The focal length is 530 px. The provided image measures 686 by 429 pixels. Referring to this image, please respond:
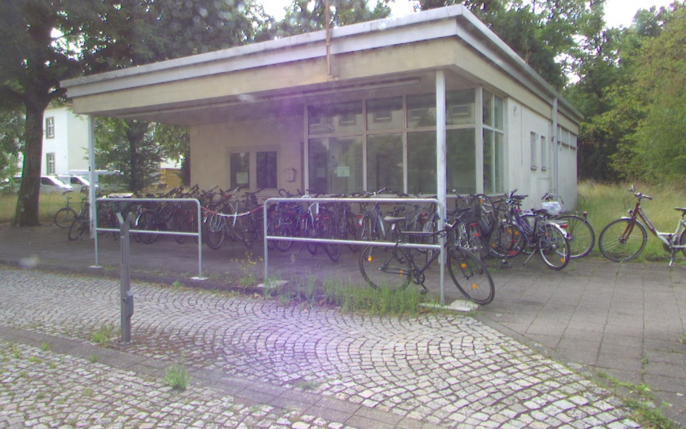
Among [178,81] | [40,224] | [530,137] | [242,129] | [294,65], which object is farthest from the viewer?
[40,224]

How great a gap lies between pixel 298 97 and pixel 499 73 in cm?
396

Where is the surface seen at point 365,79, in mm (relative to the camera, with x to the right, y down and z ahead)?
(365, -2209, 8972)

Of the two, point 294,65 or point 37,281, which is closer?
point 37,281

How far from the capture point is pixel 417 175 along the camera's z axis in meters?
14.8

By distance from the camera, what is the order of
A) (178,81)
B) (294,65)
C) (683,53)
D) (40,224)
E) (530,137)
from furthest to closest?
(683,53) → (40,224) → (530,137) → (178,81) → (294,65)

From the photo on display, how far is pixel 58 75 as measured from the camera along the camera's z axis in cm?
1484

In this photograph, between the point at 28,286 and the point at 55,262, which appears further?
the point at 55,262

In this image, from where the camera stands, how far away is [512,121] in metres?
12.0

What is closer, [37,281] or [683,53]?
[37,281]

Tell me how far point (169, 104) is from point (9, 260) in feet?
14.4

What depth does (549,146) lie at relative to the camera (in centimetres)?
1650

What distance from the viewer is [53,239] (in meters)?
12.9

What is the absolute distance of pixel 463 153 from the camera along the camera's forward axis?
1455 cm

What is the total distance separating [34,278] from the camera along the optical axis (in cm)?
855

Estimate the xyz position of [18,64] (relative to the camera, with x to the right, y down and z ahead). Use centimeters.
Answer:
(-919, -406, 1405)

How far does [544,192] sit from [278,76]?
30.8 ft

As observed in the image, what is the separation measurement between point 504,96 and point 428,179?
3963mm

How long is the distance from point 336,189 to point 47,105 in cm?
1096

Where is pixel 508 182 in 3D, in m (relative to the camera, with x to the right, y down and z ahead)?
(3.53, -0.69, 11.78)

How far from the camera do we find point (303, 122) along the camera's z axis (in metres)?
14.1

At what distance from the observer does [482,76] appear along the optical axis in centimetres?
942

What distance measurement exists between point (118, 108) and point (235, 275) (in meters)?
6.18
